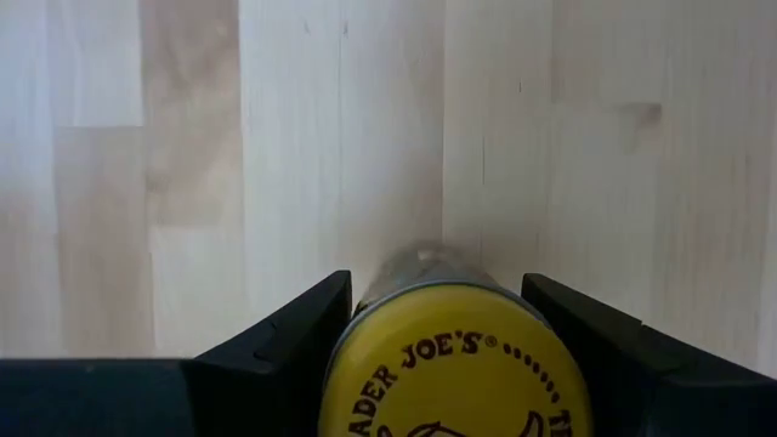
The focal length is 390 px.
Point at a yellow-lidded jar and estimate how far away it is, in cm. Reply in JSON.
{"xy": [455, 359], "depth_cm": 6.7}
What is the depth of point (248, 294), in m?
0.186
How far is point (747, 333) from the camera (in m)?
0.172
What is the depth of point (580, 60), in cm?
16.8
